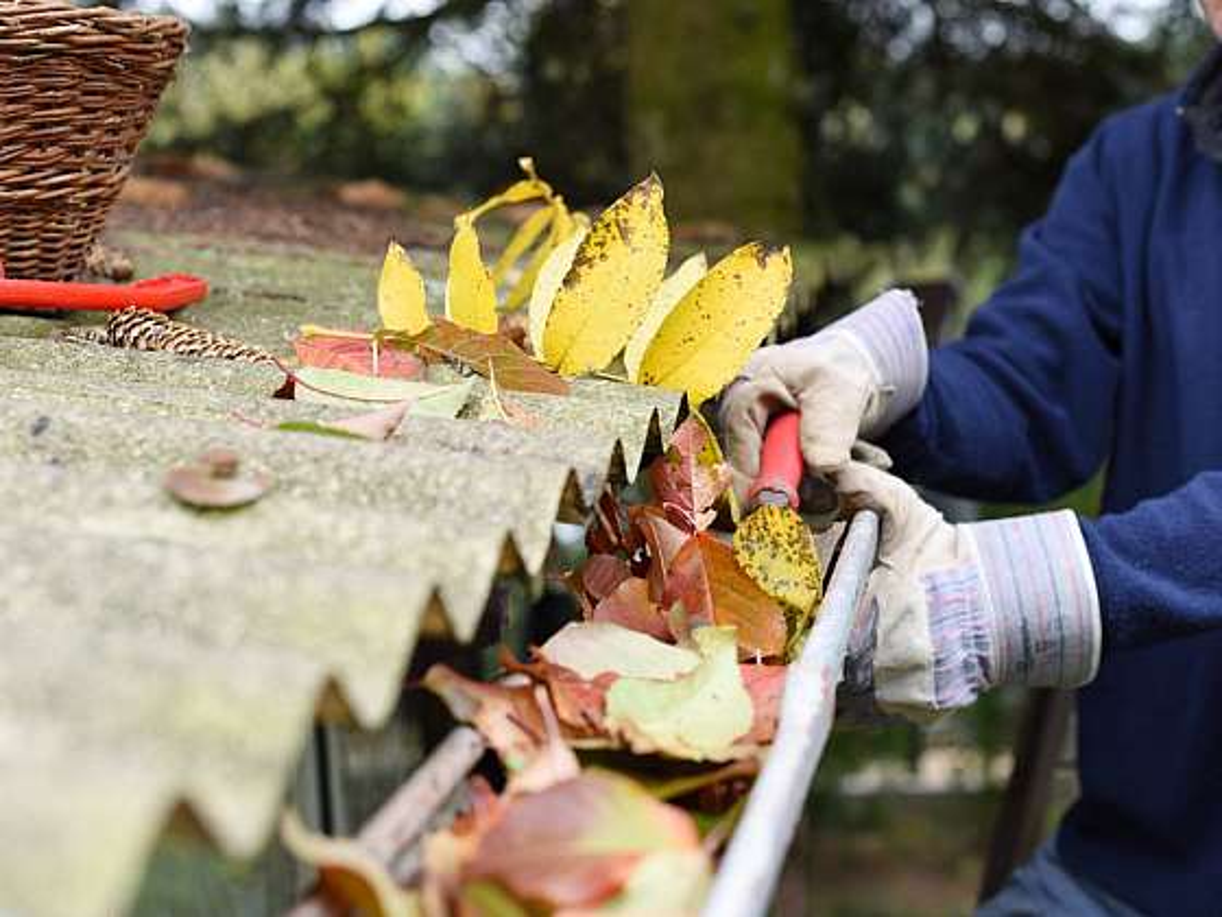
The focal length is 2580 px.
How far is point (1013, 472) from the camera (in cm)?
229.3
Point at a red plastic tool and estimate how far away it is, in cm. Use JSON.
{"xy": [780, 463], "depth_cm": 179.9}
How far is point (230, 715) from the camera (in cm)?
114.9
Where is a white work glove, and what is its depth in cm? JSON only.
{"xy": [967, 603], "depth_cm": 171.0}
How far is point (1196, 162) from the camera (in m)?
2.403
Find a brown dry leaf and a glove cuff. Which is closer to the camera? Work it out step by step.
Brown dry leaf: at (579, 841), depth ≈ 124.8 cm
Glove cuff: at (1035, 601), depth ≈ 172.6 cm
Comparison: 124.8 < 172.6
Answer: brown dry leaf
